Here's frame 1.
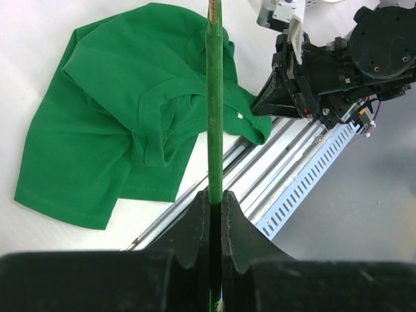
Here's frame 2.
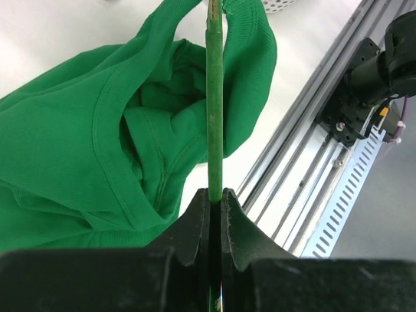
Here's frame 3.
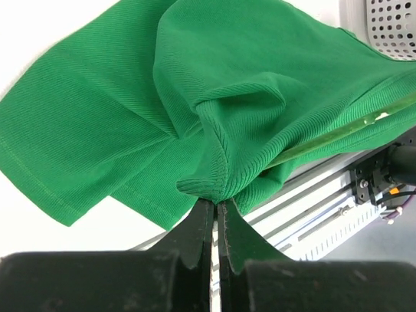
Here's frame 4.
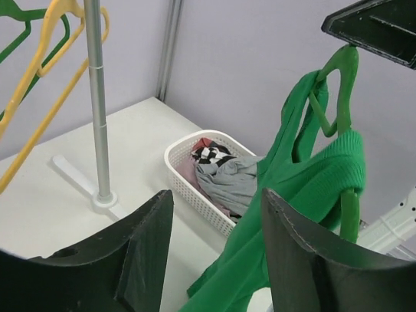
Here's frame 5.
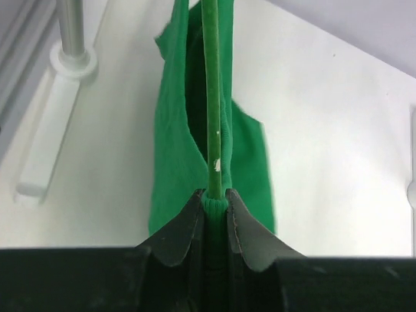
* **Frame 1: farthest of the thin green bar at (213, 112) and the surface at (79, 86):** the surface at (79, 86)
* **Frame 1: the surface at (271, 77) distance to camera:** 15.9 inches
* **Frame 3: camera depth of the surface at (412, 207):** 21.7 inches
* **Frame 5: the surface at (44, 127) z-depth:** 14.0 inches
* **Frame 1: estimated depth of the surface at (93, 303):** 1.2 inches
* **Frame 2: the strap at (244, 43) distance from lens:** 9.0 inches
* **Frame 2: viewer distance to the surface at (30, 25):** 12.3 inches
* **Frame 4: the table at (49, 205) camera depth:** 26.8 inches
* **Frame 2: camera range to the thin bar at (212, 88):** 4.2 inches
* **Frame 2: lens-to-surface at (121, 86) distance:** 10.2 inches
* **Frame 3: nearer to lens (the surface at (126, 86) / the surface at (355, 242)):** the surface at (126, 86)
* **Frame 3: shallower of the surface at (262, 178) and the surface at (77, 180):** the surface at (262, 178)
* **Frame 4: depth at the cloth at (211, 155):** 31.9 inches
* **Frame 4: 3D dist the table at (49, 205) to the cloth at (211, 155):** 16.0 inches
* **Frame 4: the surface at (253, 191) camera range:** 27.5 inches
